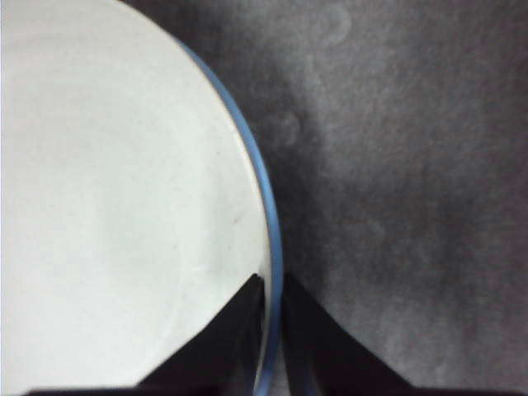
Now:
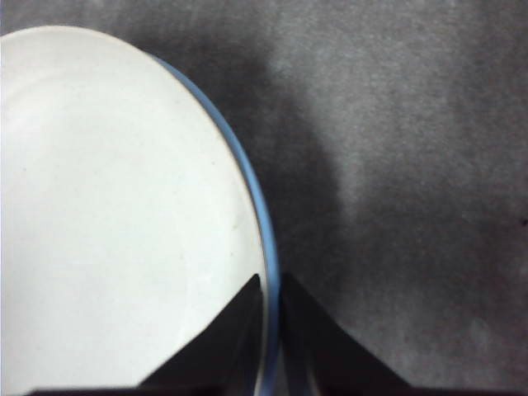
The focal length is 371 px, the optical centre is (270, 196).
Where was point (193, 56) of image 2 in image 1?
out of view
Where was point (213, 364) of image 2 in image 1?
on the gripper
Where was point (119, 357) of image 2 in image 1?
out of view
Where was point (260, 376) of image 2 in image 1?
on the gripper
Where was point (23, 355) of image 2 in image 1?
out of view
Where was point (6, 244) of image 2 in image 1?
out of view
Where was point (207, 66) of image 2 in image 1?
out of view
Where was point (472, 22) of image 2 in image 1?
out of view
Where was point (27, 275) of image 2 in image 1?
out of view
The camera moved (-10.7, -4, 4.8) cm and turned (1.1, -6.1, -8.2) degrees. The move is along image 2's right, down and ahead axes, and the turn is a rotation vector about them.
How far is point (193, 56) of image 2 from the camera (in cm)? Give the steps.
Same point in image 1: out of view, so can't triangulate
Depth ≈ 17.7 cm
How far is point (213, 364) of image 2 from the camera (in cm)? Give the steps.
Same point in image 1: it moves with the camera, so can't triangulate
Depth ≈ 7.3 cm
